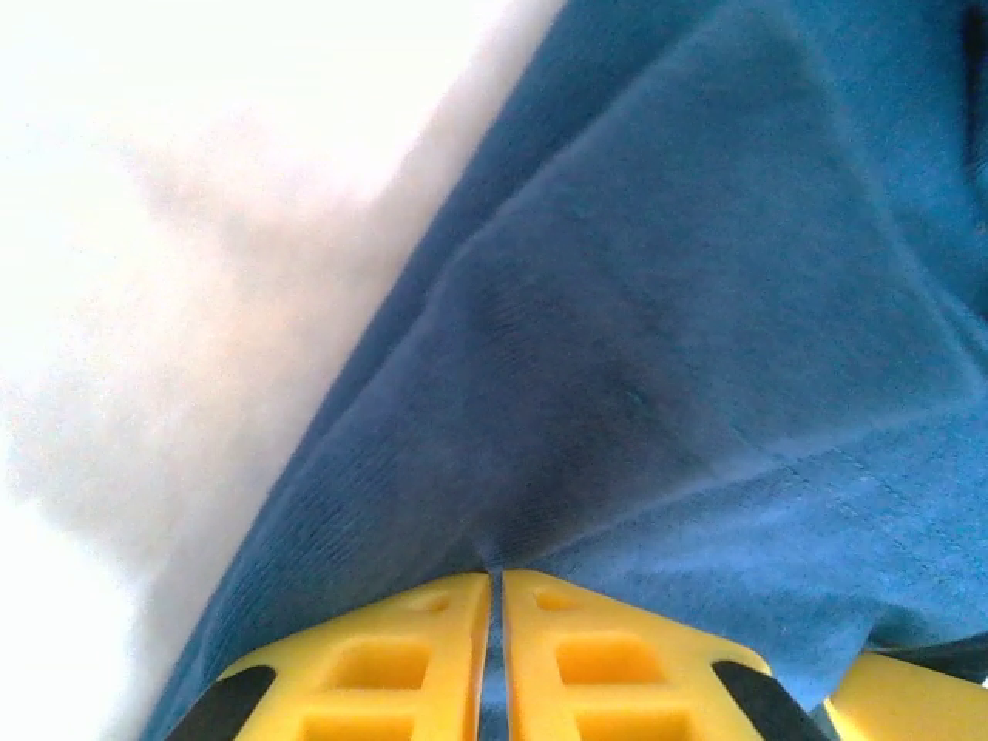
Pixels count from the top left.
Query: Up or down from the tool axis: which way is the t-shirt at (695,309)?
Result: up
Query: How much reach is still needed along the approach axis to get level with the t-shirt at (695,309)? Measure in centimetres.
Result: 1.2 centimetres
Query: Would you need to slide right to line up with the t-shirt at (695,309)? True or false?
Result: true
